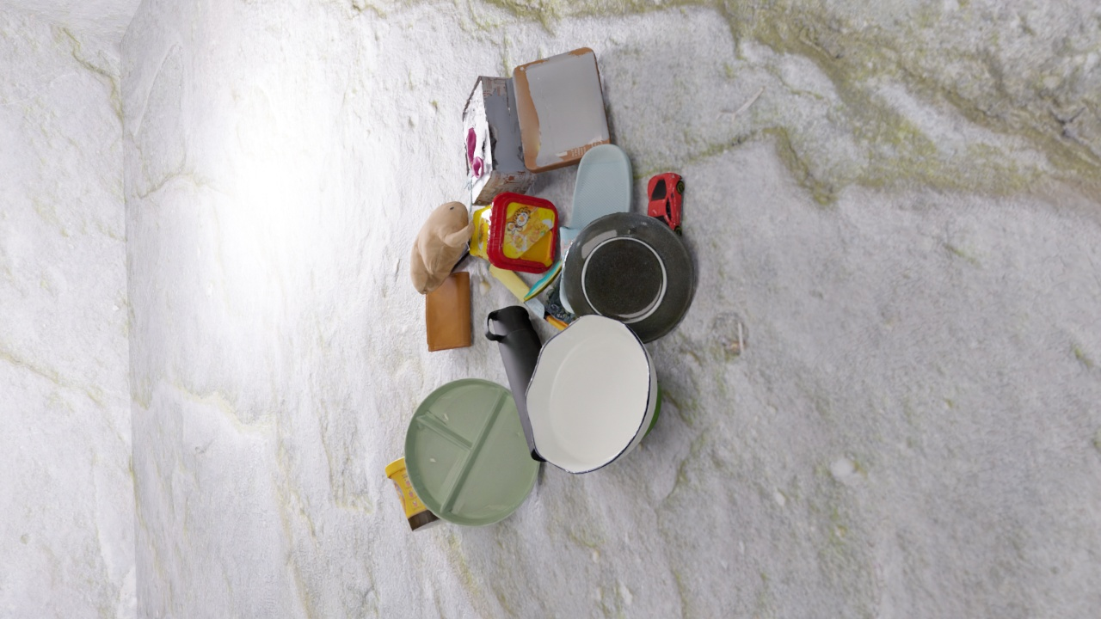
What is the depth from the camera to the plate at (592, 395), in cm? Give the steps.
Edge pixels: (589, 314), (589, 472)
Real size parallel to the image plane ~ 20.4 cm
Size in pixels = 472 - 314 = 158 px
Focal length ~ 790 px
Distance from the camera = focal length * real size / size in pixels = 790 * 20.4 / 158 = 102.0 cm
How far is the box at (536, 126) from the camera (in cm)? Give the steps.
Edge pixels: (464, 146), (605, 107)
Real size parallel to the image plane ~ 22.5 cm
Size in pixels = sqrt((605 - 464)**2 + (146 - 107)**2) = 146 px
Distance from the camera = focal length * real size / size in pixels = 790 * 22.5 / 146 = 121.7 cm
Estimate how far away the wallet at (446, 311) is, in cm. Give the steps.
Edge pixels: (452, 273), (454, 348)
Real size parallel to the image plane ~ 13.2 cm
Size in pixels = sqrt((454 - 452)**2 + (348 - 273)**2) = 75 px
Distance from the camera = focal length * real size / size in pixels = 790 * 13.2 / 75 = 139.0 cm
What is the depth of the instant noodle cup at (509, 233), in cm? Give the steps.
Edge pixels: (470, 237), (559, 237)
Real size parallel to the image plane ~ 13.7 cm
Size in pixels = 559 - 470 = 89 px
Distance from the camera = focal length * real size / size in pixels = 790 * 13.7 / 89 = 121.6 cm
